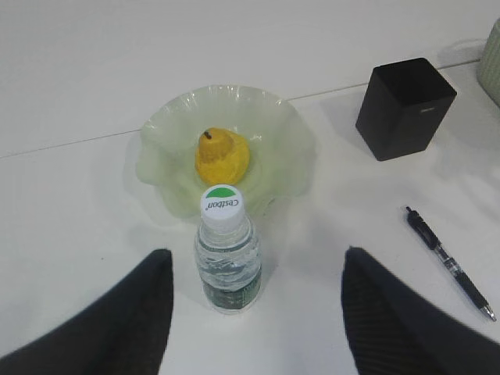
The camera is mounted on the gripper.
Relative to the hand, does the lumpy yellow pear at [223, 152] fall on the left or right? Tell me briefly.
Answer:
To grasp the lumpy yellow pear at [223, 152], the jaws have to slide left.
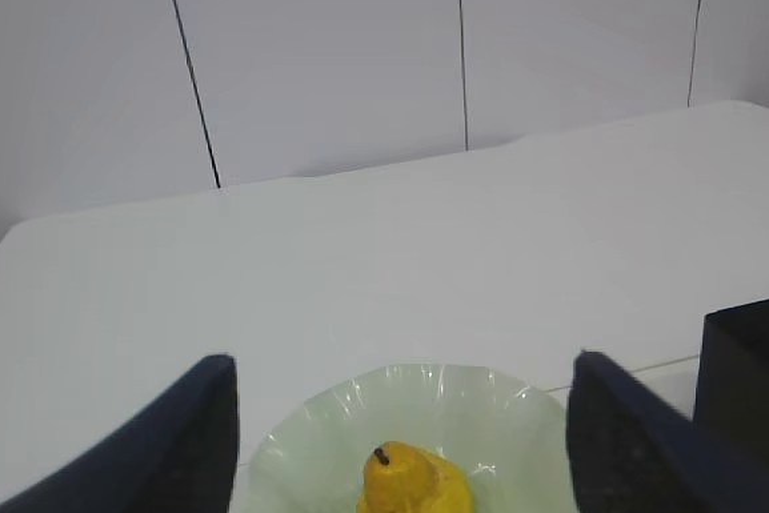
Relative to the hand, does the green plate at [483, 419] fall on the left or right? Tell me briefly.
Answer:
To grasp the green plate at [483, 419], the jaws have to slide right.
